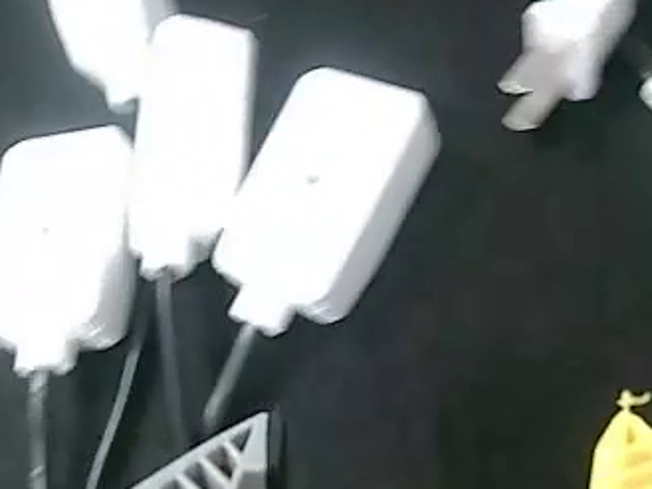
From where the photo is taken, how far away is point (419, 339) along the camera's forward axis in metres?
0.189

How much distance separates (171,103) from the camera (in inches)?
8.15

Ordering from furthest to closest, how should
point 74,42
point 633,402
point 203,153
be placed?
1. point 74,42
2. point 203,153
3. point 633,402

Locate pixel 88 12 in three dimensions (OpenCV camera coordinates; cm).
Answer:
(-5.7, -5.6, 22.0)

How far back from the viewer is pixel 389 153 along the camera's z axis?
0.617 feet

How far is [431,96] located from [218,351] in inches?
3.05

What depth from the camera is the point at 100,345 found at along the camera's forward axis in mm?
202

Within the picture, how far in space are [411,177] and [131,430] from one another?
8.3 centimetres

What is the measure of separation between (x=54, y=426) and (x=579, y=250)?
4.76 inches

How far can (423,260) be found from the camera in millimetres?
196

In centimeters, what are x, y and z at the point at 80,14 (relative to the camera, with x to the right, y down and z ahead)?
(-5.9, -5.5, 22.0)

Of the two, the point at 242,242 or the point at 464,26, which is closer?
the point at 242,242

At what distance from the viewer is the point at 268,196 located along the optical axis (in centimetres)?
19.2

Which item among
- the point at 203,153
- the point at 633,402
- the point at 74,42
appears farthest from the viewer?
the point at 74,42

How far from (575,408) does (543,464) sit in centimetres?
1.3

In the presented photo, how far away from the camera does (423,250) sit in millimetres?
197

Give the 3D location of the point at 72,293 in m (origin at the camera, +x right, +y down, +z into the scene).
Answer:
(-0.055, 0.011, 0.196)

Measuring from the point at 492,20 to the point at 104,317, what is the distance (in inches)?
4.51

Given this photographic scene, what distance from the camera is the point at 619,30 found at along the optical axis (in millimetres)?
199

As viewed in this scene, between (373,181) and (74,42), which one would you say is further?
(74,42)

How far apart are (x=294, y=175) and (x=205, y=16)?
0.073 meters

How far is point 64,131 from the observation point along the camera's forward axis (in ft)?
0.784

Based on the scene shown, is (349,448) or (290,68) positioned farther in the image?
(290,68)
